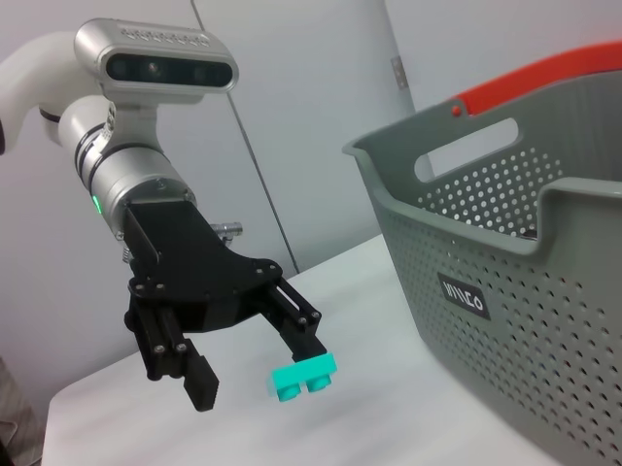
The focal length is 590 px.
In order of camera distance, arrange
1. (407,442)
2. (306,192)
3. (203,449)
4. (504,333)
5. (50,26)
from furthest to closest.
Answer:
1. (306,192)
2. (50,26)
3. (203,449)
4. (407,442)
5. (504,333)

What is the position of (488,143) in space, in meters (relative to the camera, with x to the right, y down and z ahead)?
(0.223, -0.119, 0.771)

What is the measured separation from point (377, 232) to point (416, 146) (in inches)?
15.68

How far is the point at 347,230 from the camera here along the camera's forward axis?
0.92 meters

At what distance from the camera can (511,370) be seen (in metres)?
0.37

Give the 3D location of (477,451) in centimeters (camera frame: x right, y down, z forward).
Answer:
(11.0, 15.0, 40.9)

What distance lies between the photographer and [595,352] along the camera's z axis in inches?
10.97

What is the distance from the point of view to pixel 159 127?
814 mm

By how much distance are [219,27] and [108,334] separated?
458 millimetres

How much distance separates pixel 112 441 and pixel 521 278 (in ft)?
1.60

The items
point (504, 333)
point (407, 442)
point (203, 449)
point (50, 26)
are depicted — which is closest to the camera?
point (504, 333)

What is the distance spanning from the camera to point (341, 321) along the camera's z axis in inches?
26.17

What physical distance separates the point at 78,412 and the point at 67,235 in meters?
0.24

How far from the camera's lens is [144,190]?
411mm

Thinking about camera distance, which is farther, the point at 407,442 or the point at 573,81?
the point at 573,81

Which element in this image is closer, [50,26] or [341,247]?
[50,26]

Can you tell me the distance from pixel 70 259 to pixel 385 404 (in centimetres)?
51.8

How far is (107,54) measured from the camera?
14.28 inches

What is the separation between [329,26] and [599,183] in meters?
0.67

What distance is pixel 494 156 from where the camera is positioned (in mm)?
563

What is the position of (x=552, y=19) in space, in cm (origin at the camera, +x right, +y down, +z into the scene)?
(22.6, -20.7, 57.2)

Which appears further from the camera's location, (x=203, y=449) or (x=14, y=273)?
(x=14, y=273)

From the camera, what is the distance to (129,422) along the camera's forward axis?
2.109 ft
